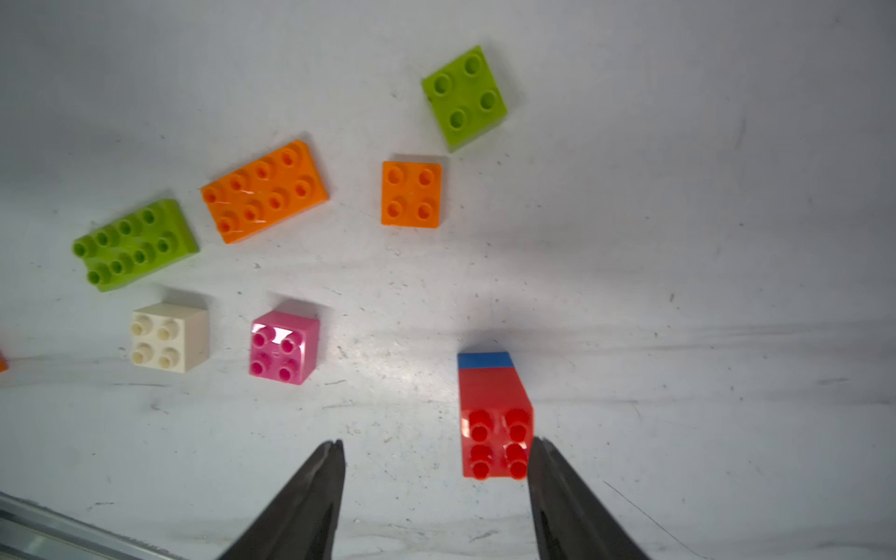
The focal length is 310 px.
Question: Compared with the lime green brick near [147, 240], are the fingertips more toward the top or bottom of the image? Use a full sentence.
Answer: The fingertips are closer to the bottom edge than the lime green brick near [147, 240].

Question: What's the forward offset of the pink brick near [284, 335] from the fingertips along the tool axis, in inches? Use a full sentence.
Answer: Along the tool axis, the pink brick near [284, 335] sits beyond the tool tip by 3.1 in.

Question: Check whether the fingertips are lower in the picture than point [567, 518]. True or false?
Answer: False.

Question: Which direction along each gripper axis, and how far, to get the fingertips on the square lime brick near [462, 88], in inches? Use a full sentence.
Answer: The gripper should go 0.4 in right, 3.8 in up and 4.3 in forward.

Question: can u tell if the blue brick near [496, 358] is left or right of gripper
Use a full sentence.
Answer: In this image, the blue brick near [496, 358] sits on the gripper's right.

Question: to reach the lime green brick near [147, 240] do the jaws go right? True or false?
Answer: false

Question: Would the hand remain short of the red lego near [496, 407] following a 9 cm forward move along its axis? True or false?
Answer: false

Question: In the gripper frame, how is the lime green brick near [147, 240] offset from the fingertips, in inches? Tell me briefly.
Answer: You'd move 6.6 in left, 1.0 in up and 4.2 in forward.

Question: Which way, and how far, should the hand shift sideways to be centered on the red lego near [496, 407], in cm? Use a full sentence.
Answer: The off-center distance of the red lego near [496, 407] from the gripper centerline is 2.4 cm right.

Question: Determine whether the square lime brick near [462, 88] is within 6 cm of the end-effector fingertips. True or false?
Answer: false

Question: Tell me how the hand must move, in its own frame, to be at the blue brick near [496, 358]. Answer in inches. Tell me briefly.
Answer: It's 1.3 in right, 1.2 in down and 3.2 in forward.

